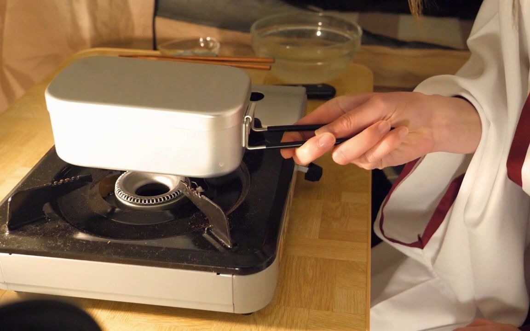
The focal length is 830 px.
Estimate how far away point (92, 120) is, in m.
0.675
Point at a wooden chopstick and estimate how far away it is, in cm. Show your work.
Location: (211, 60)
Edges: (119, 55), (272, 62)
Size in pixels = sqrt((272 - 119)^2 + (62 - 55)^2) = 153 px
Actual size ≈ 19.7 cm
Distance = focal length * actual size / size in pixels = 830 * 19.7 / 153 = 106.9 cm
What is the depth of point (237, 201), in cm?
76.2
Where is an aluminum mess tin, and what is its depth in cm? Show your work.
Location: (150, 115)
Edges: (48, 108), (242, 121)
Size in pixels = sqrt((242 - 48)^2 + (121 - 108)^2) = 194 px
Actual size ≈ 16.1 cm
Distance = focal length * actual size / size in pixels = 830 * 16.1 / 194 = 68.9 cm
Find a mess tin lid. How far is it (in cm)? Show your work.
Location: (153, 91)
Edges: (50, 84), (249, 97)
Size in pixels = sqrt((249 - 50)^2 + (97 - 84)^2) = 199 px
Actual size ≈ 16.6 cm
Distance = focal length * actual size / size in pixels = 830 * 16.6 / 199 = 69.2 cm
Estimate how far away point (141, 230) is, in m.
0.723
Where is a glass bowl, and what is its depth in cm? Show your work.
Location: (306, 45)
Edges: (252, 42), (358, 48)
Size in pixels = sqrt((358 - 252)^2 + (48 - 42)^2) = 106 px
Actual size ≈ 14.6 cm
Distance = focal length * actual size / size in pixels = 830 * 14.6 / 106 = 114.3 cm
